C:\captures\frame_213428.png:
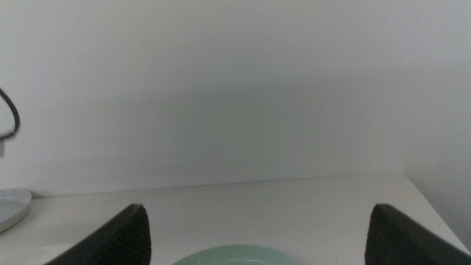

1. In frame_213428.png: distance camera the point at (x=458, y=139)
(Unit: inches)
24.1 in.
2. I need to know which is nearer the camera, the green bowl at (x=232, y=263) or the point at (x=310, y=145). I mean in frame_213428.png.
The green bowl at (x=232, y=263) is nearer the lens.
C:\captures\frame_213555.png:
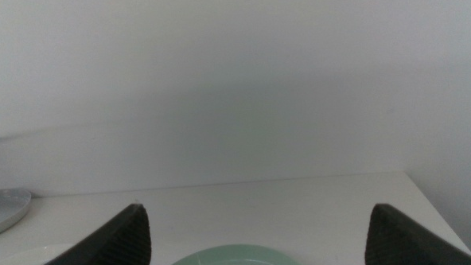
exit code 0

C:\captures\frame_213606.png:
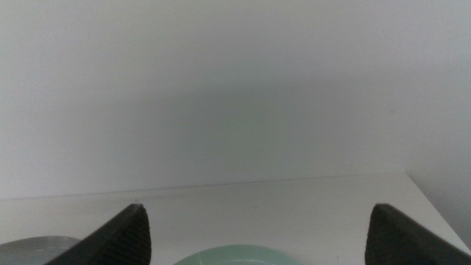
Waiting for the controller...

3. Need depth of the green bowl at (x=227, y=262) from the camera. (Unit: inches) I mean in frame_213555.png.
About 17.3 in.
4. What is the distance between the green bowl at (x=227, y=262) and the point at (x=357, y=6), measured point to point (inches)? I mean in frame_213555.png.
Close to 16.6 in.
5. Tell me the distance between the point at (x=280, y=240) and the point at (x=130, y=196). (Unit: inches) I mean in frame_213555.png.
My estimate is 12.7 in.
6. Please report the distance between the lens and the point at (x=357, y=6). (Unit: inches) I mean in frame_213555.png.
It's 22.0 in away.
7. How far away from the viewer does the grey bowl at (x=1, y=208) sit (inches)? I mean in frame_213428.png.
I'd say 26.6 in.
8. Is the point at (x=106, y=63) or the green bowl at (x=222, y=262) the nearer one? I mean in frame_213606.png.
Going with the green bowl at (x=222, y=262).
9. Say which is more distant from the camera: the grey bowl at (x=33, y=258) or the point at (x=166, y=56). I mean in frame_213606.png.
The point at (x=166, y=56) is further away.
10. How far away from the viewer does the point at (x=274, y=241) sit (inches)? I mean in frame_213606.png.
That's 18.9 in.
